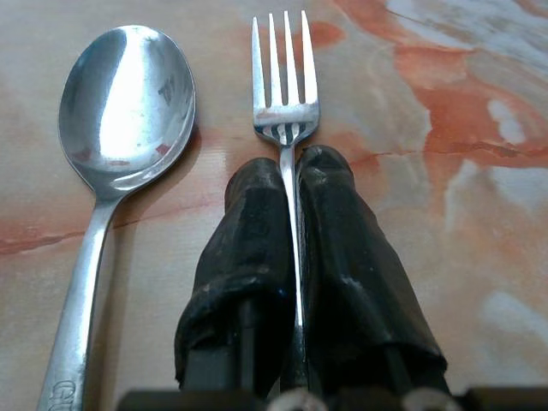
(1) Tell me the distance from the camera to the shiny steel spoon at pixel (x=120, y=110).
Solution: 10.3 centimeters
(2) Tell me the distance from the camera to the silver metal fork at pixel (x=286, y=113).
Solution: 12.9 centimeters
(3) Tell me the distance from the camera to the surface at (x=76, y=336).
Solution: 7.4 centimeters
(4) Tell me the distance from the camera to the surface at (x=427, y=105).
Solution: 13.4 centimeters
